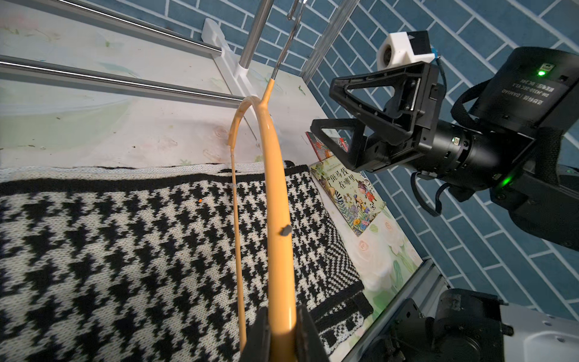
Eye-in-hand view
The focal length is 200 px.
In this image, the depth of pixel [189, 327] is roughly 19 centimeters.
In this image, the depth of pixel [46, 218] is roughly 17 centimeters.
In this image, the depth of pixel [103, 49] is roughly 34 centimeters.
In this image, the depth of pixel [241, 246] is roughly 26 centimeters.
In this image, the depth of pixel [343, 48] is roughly 69 centimeters.
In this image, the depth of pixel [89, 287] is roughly 16 centimeters.
